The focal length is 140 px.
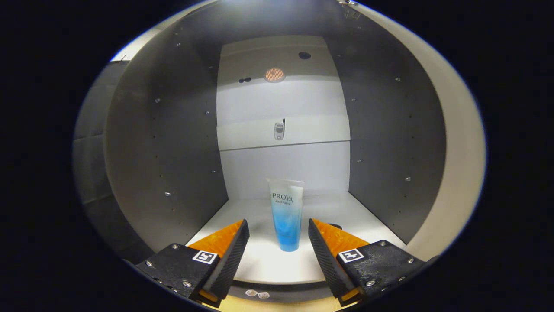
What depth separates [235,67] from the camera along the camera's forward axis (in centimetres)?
31.1

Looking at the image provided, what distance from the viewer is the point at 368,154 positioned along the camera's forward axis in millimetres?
248

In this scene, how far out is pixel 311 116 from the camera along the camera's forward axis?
32.1 cm

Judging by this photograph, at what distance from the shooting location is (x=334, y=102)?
314 mm

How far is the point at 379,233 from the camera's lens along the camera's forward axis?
0.167 m

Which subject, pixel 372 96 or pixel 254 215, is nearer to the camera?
pixel 372 96

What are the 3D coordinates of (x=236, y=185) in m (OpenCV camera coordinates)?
(-0.120, 0.072, 0.361)

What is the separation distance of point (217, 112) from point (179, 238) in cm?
34.5

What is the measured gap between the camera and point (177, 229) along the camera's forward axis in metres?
0.157

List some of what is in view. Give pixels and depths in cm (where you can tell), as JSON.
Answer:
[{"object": "open cabinet", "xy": [165, 143], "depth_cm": 16.2}, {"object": "tube", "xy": [286, 214]}]

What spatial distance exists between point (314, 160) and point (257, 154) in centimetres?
14.0

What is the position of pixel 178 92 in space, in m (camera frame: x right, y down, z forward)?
(-0.186, -0.143, 0.178)

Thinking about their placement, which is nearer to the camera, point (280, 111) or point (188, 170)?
point (188, 170)

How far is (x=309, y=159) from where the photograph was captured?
1.106 feet

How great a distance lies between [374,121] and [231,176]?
0.359 metres

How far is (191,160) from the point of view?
0.760 ft

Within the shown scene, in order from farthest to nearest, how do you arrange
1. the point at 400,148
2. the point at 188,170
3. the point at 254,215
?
the point at 254,215, the point at 188,170, the point at 400,148

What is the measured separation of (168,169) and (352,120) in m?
0.390
